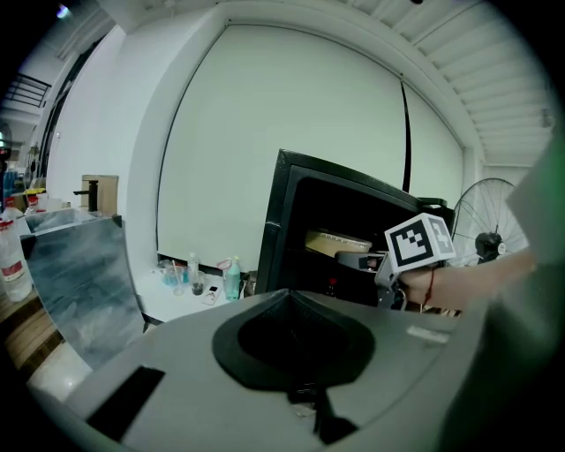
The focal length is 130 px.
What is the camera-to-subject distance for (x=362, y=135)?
0.73 metres

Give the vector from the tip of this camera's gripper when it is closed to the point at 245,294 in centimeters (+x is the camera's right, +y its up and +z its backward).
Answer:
(-22.9, -35.2, -59.8)

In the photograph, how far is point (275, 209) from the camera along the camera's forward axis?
183 millimetres

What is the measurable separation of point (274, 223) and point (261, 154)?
65.6 centimetres

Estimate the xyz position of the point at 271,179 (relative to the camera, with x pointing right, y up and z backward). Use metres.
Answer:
(-0.070, 0.255, -0.725)

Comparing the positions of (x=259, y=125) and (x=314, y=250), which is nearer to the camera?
(x=314, y=250)

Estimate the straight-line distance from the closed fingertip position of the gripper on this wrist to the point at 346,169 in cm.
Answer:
18.0

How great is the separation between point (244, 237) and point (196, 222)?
12.39 inches

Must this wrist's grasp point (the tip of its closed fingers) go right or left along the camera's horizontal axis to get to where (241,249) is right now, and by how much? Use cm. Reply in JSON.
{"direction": "left", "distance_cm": 26.5}

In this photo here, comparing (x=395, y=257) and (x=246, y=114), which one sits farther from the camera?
(x=246, y=114)

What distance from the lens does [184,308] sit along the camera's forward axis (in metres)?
0.55

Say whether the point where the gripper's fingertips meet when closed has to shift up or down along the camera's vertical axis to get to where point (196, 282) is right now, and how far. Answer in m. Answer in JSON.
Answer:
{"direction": "down", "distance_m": 0.280}

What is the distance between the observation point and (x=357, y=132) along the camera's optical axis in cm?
72.1

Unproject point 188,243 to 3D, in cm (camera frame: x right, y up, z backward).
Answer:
(-60.7, -11.7, -74.0)

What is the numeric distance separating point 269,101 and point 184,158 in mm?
619

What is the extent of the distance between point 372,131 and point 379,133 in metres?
0.07

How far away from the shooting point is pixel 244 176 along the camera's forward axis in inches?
27.88

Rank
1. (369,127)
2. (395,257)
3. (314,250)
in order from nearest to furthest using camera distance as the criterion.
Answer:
(395,257), (314,250), (369,127)

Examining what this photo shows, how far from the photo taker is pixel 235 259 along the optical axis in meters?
0.67

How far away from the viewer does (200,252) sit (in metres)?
0.76

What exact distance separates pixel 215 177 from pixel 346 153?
0.81 m

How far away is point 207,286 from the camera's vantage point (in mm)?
726

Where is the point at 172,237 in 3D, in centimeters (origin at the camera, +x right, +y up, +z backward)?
(-72.6, -7.9, -72.2)

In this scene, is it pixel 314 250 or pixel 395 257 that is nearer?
pixel 395 257

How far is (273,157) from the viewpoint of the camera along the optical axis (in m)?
0.70

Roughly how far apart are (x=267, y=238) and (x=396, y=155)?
3.984 ft

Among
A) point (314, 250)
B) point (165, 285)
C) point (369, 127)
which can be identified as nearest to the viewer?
point (314, 250)
